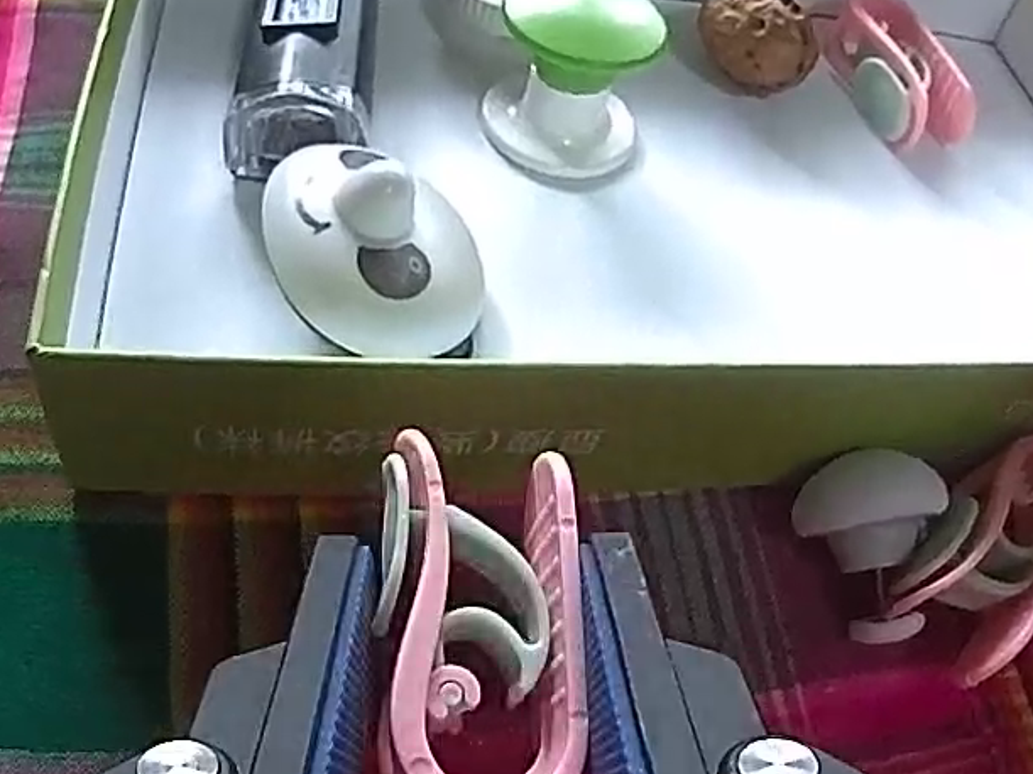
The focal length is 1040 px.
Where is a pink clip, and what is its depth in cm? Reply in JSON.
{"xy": [895, 68], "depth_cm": 23.6}
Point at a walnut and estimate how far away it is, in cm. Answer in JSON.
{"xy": [759, 38], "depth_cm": 22.5}
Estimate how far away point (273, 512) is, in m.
0.158
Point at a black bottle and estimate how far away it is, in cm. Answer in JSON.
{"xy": [311, 43], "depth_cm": 19.7}
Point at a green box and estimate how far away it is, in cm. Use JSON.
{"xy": [641, 414], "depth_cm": 14.9}
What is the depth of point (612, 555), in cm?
11.4
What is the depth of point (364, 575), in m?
0.110
